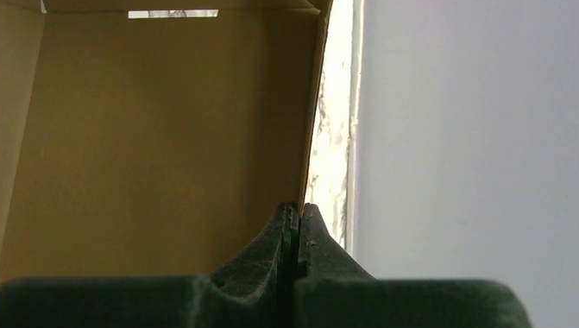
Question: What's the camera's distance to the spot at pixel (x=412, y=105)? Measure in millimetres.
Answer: Estimated at 556 mm.

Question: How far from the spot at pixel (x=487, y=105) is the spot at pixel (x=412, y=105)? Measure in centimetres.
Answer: That's roughly 10.8 cm.

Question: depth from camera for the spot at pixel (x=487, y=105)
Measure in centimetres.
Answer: It's roughly 48.4 cm from the lens.

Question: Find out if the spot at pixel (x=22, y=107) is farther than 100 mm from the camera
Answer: Yes.

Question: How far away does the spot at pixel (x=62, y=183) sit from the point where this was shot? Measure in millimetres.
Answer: I'd estimate 223 mm.

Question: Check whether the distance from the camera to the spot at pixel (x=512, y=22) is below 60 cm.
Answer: Yes.

